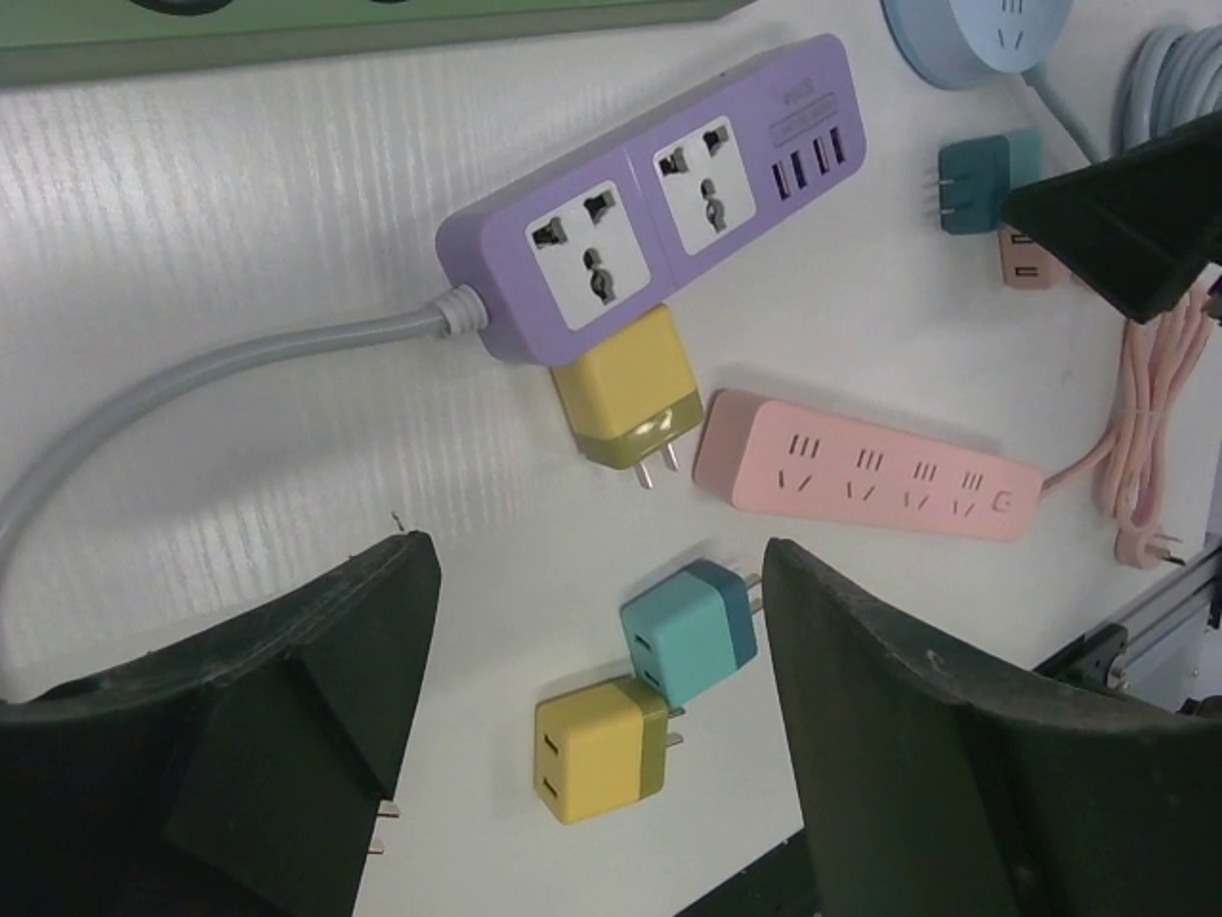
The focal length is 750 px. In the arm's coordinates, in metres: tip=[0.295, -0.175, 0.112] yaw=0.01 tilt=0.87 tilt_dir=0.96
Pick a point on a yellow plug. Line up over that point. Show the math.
Yellow plug: pixel (631, 396)
Going straight down, the gripper lands at: (418, 455)
Offset right in the image ≈ 0.063 m
Offset up in the image ≈ 0.017 m
Image right, in the arm's axes = (cos(yaw), sin(yaw)) = (cos(0.01), sin(0.01)) = (1.000, 0.010)
Image up, in the arm's axes = (-sin(yaw), cos(yaw)) = (-0.010, 1.000)
Move = offset right × image right + offset up × image up = 0.063 × (1.000, 0.010) + 0.017 × (-0.010, 1.000) = (0.063, 0.018) m
Target = tip + move = (0.295, -0.175) + (0.063, 0.018) = (0.358, -0.157) m
Distance to move = √(0.063² + 0.018²) = 0.066 m
Lined up to begin with (within 0.02 m)? 0.066 ≥ 0.02, so no
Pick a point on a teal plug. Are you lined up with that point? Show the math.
Teal plug: pixel (690, 631)
Going straight down, the gripper lands at: (418, 455)
Offset right in the image ≈ 0.093 m
Offset up in the image ≈ -0.074 m
Image right, in the arm's axes = (cos(yaw), sin(yaw)) = (cos(0.01), sin(0.01)) = (1.000, 0.010)
Image up, in the arm's axes = (-sin(yaw), cos(yaw)) = (-0.010, 1.000)
Move = offset right × image right + offset up × image up = 0.093 × (1.000, 0.010) + (-0.074) × (-0.010, 1.000) = (0.094, -0.073) m
Target = tip + move = (0.295, -0.175) + (0.094, -0.073) = (0.389, -0.248) m
Distance to move = √(0.094² + (-0.073)²) = 0.119 m
Lined up (within 0.02 m)? 0.119 ≥ 0.02, so no
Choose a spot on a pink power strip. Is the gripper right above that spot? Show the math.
Pink power strip: pixel (774, 457)
Going straight down, the gripper lands at: (418, 455)
Offset right in the image ≈ 0.128 m
Offset up in the image ≈ -0.010 m
Image right, in the arm's axes = (cos(yaw), sin(yaw)) = (cos(0.01), sin(0.01)) = (1.000, 0.010)
Image up, in the arm's axes = (-sin(yaw), cos(yaw)) = (-0.010, 1.000)
Move = offset right × image right + offset up × image up = 0.128 × (1.000, 0.010) + (-0.010) × (-0.010, 1.000) = (0.128, -0.009) m
Target = tip + move = (0.295, -0.175) + (0.128, -0.009) = (0.423, -0.184) m
Distance to move = √(0.128² + (-0.009)²) = 0.128 m
Lined up (within 0.02 m)? 0.128 ≥ 0.02, so no
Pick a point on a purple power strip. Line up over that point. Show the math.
Purple power strip: pixel (791, 109)
Going straight down, the gripper lands at: (418, 455)
Offset right in the image ≈ 0.123 m
Offset up in the image ≈ 0.112 m
Image right, in the arm's axes = (cos(yaw), sin(yaw)) = (cos(0.01), sin(0.01)) = (1.000, 0.010)
Image up, in the arm's axes = (-sin(yaw), cos(yaw)) = (-0.010, 1.000)
Move = offset right × image right + offset up × image up = 0.123 × (1.000, 0.010) + 0.112 × (-0.010, 1.000) = (0.122, 0.113) m
Target = tip + move = (0.295, -0.175) + (0.122, 0.113) = (0.417, -0.062) m
Distance to move = √(0.122² + 0.113²) = 0.166 m
Lined up to begin with (within 0.02 m)? 0.166 ≥ 0.02, so no
